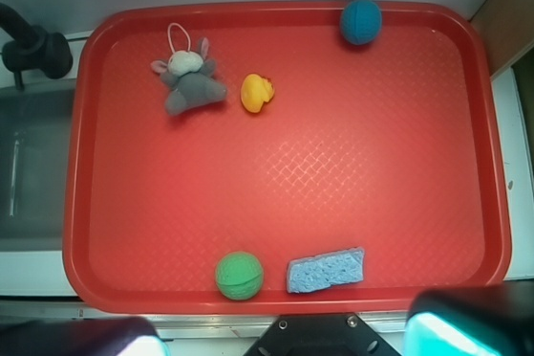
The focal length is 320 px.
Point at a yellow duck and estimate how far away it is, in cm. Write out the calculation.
Position in the image: (256, 92)
Endpoints: (242, 104), (268, 79)
Apparent span = √((268 - 242)² + (104 - 79)²) = 36 px
Real span ≈ 3.4 cm
Depth = focal length · real span / apparent span = 320 · 3.4 / 36 = 30.2 cm
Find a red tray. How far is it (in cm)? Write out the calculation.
Position in the image: (288, 187)
Endpoints: (68, 161), (500, 155)
Apparent span = √((500 - 68)² + (161 - 155)²) = 432 px
Real span ≈ 41.3 cm
Depth = focal length · real span / apparent span = 320 · 41.3 / 432 = 30.6 cm
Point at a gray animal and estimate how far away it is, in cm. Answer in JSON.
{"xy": [191, 82], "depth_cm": 27.4}
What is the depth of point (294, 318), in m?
0.284
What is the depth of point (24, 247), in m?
0.298
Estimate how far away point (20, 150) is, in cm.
30.9
